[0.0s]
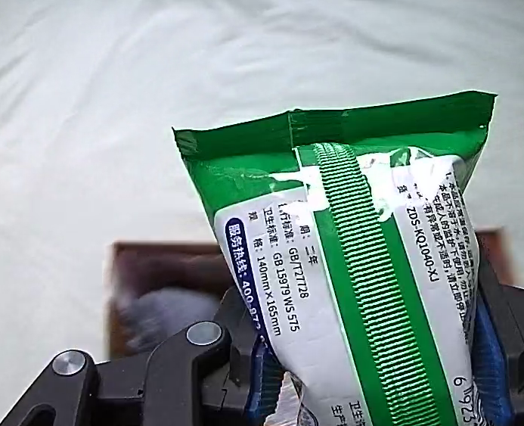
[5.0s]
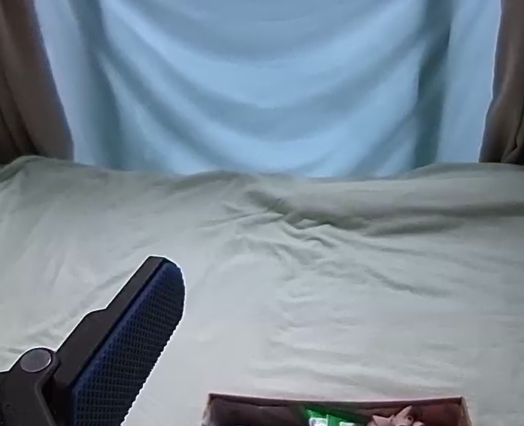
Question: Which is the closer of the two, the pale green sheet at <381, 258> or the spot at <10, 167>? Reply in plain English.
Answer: The pale green sheet at <381, 258> is closer.

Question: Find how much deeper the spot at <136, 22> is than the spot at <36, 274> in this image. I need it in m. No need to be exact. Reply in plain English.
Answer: The spot at <136, 22> is 0.24 m farther back.

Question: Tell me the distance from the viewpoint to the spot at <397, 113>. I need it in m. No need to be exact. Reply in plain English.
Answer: The depth is 1.14 m.

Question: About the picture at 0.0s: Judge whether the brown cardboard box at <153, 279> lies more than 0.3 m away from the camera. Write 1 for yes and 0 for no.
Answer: 1

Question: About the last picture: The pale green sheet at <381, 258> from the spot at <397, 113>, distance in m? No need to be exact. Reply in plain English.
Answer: It comes to 0.48 m.

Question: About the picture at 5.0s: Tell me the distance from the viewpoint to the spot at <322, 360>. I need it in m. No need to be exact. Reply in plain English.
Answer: About 0.67 m from the camera.

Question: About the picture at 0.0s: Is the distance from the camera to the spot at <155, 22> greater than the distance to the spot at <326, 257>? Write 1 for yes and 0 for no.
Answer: 1

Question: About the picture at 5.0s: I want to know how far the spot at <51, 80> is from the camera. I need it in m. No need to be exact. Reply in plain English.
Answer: Roughly 1.16 m from the viewpoint.

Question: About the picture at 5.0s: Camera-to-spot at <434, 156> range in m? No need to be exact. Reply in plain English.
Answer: 1.20 m from the camera.

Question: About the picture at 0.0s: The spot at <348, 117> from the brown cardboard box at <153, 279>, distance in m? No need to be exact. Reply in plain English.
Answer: That's roughly 0.32 m.

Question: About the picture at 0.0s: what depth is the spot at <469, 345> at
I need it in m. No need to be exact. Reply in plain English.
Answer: 0.08 m.

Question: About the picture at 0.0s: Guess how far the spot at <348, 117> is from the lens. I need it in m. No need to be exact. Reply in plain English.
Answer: It's about 0.09 m away.

